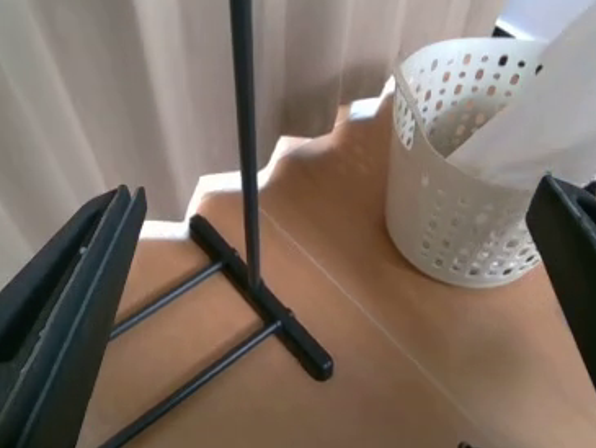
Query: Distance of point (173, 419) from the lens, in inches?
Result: approx. 33.8 in
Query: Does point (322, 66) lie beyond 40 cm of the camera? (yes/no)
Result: yes
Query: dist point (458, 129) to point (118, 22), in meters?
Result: approx. 0.715 m
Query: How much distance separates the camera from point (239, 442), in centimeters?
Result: approx. 84.2 cm
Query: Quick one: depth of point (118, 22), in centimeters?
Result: approx. 71.1 cm
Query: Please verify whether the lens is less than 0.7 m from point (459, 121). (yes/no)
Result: no
